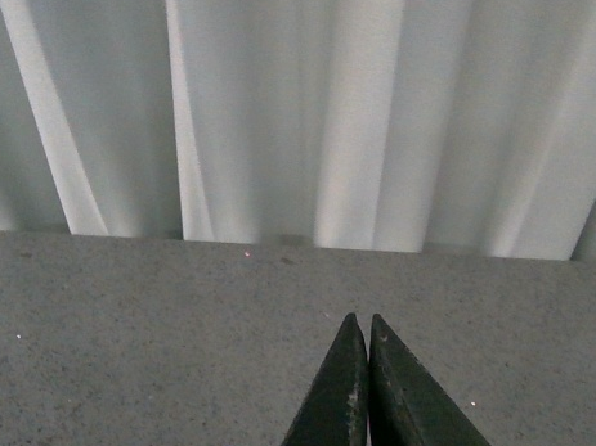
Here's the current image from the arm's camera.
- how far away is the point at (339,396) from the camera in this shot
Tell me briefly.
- The point at (339,396) lies at roughly 7.4 cm from the camera.
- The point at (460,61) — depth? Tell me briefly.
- The point at (460,61) has a depth from the camera of 43.7 cm.
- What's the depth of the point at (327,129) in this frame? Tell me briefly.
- The distance from the camera to the point at (327,129) is 48.4 cm.
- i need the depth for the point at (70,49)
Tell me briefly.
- In camera coordinates, the point at (70,49) has a depth of 44.4 cm.
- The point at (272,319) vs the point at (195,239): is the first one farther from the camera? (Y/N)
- N
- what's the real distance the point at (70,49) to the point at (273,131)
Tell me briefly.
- Straight-line distance, the point at (70,49) to the point at (273,131): 19.3 cm.
